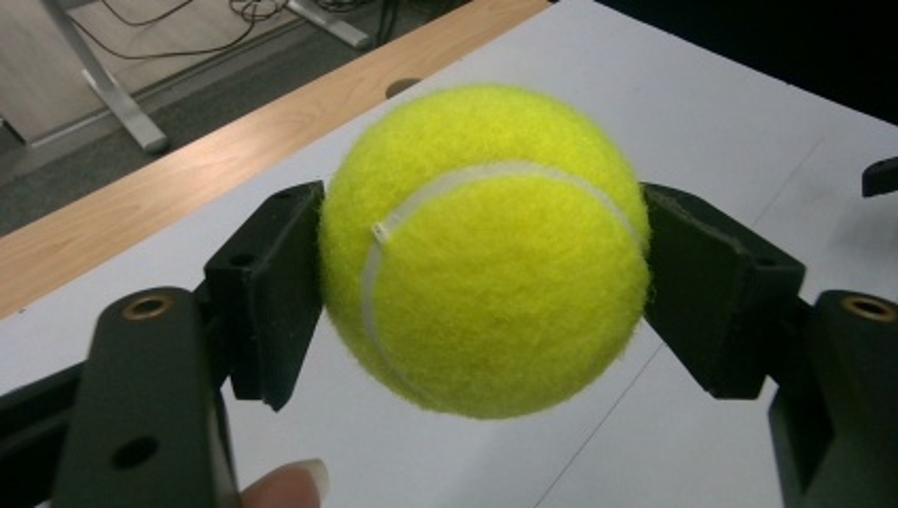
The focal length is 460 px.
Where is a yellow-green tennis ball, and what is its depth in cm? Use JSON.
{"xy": [486, 248], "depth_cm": 7.9}
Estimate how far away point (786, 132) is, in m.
0.400
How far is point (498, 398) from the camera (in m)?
0.090
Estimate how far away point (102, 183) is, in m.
1.274
